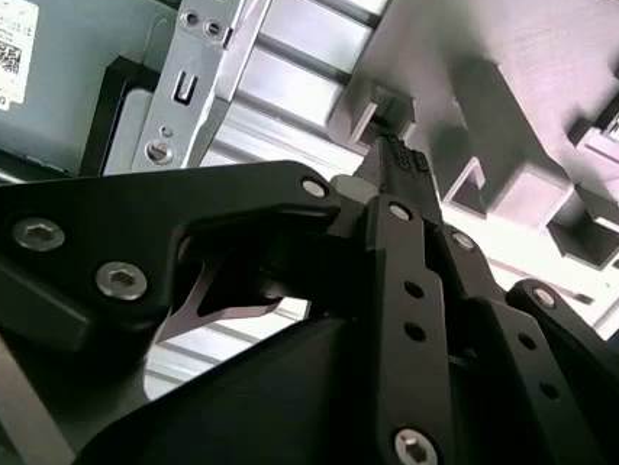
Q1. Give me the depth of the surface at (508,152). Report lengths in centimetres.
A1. around 24.1 centimetres

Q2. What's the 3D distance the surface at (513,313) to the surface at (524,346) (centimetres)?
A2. around 1.1 centimetres

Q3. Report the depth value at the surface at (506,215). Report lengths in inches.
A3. around 9.2 inches

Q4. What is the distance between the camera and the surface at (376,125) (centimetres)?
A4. around 34.7 centimetres

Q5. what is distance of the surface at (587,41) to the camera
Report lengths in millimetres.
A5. around 323 millimetres

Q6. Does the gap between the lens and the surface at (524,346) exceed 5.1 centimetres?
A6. yes

